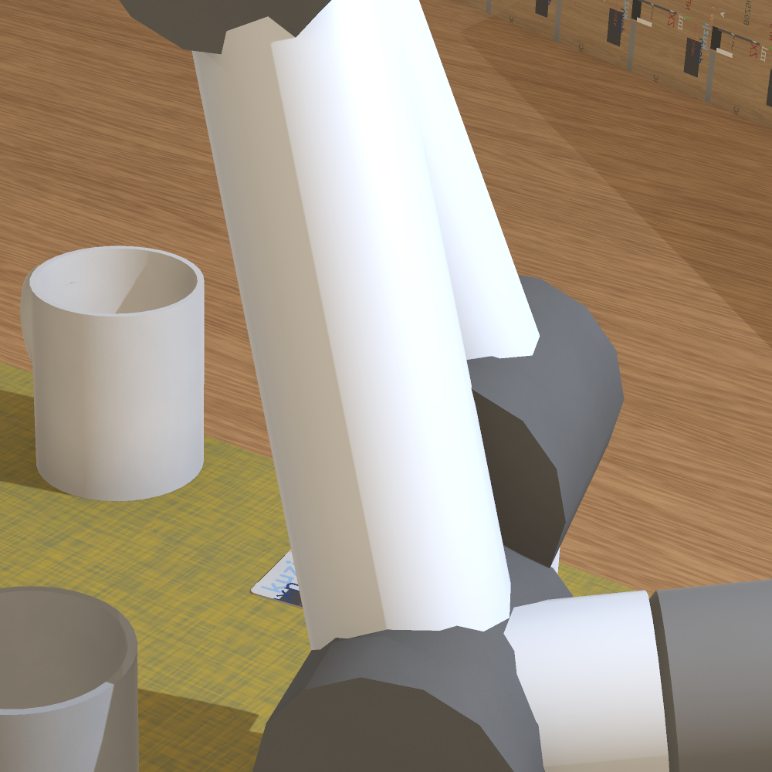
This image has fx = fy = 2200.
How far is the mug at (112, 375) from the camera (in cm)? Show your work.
Actual span ≈ 12.0 cm
Edge pixels: (112, 246), (112, 500)
Span in the image = 500 − 246 = 254 px
Depth = focal length × actual span / span in the image = 2200 × 12.0 / 254 = 103.9 cm
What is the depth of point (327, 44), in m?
0.645
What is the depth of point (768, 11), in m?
3.652
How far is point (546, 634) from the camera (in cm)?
65.6
